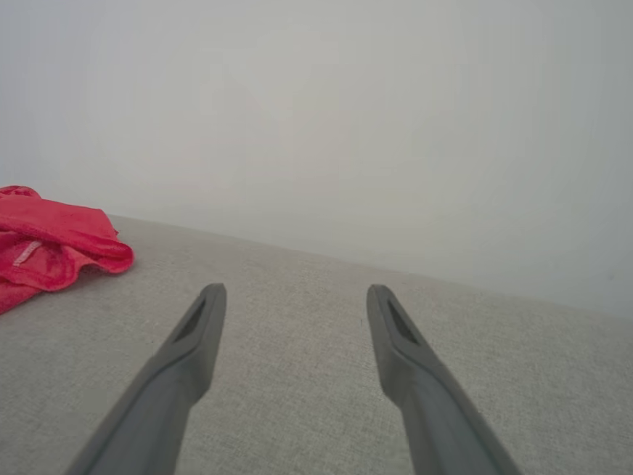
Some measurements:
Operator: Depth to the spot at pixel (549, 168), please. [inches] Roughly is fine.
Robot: 18 inches
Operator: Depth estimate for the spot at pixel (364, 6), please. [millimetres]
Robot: 432 millimetres
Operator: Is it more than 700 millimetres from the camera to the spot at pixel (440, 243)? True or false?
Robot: false
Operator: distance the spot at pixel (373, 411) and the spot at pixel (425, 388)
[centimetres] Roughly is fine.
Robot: 15 centimetres
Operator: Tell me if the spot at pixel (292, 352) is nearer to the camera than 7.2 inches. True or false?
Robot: false
